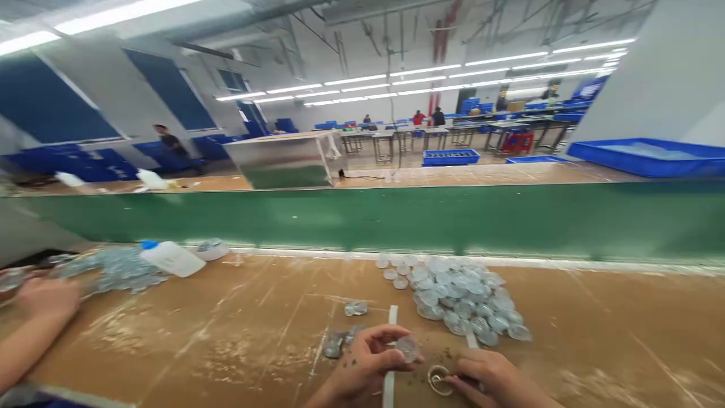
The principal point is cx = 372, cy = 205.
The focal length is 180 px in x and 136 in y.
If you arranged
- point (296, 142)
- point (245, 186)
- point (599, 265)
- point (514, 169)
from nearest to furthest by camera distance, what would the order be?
point (599, 265), point (296, 142), point (514, 169), point (245, 186)

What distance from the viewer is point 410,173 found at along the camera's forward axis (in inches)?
45.60

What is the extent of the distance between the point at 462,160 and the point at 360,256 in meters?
2.126

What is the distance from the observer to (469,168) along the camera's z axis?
121.6 centimetres

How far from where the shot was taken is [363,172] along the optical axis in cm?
128.4

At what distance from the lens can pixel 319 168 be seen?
1.079 meters

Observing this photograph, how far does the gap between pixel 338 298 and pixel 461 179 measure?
1.033m

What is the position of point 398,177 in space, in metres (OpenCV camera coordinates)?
(0.164, -0.230, 1.105)

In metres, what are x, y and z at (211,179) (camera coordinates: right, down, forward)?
(-1.463, -0.314, 1.613)

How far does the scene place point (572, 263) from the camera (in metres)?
0.484

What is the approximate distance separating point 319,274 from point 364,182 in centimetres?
80.2

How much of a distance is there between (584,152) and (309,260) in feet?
6.073

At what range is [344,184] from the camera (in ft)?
3.891

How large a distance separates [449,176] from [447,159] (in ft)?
3.734

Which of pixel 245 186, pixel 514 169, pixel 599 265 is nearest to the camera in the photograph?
pixel 599 265

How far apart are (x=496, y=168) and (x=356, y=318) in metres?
1.330

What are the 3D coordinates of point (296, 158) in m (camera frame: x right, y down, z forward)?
(-0.455, -0.369, 1.060)

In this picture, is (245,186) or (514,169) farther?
(245,186)

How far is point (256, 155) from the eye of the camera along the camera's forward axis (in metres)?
1.077

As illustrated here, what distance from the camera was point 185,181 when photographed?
62.98 inches

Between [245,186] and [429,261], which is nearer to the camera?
[429,261]

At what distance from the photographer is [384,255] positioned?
552 mm
